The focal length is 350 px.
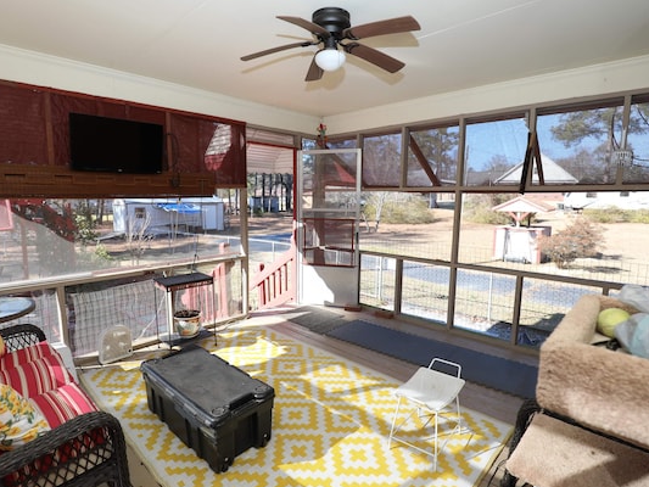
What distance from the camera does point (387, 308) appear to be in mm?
4784

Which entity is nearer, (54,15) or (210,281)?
(54,15)

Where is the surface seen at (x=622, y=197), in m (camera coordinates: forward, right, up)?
(3.26, 2.65, 0.41)

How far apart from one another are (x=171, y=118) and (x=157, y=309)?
2000mm

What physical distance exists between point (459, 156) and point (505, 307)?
1722 mm

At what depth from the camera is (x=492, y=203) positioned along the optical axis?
13.0ft

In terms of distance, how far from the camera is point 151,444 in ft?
7.37

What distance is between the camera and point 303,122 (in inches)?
191

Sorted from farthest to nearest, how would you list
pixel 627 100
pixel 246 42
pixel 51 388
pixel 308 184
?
pixel 308 184
pixel 627 100
pixel 246 42
pixel 51 388

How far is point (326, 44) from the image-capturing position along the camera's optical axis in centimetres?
203

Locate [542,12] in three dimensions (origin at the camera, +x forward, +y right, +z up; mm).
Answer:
(2175, 1311, 1394)

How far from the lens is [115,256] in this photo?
3.40 m

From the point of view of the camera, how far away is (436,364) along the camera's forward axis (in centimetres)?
344

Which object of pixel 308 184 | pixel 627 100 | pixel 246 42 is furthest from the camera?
pixel 308 184

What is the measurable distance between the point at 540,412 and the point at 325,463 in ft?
3.99

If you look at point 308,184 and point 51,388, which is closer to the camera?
point 51,388

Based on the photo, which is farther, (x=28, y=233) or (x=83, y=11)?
(x=28, y=233)

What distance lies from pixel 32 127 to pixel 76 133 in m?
0.30

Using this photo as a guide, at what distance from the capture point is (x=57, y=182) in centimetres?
286

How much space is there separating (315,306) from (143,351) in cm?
231

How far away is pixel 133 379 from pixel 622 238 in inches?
179

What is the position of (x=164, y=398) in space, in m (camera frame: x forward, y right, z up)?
(2.31, -1.06, -1.02)

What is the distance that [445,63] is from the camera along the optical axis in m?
3.02
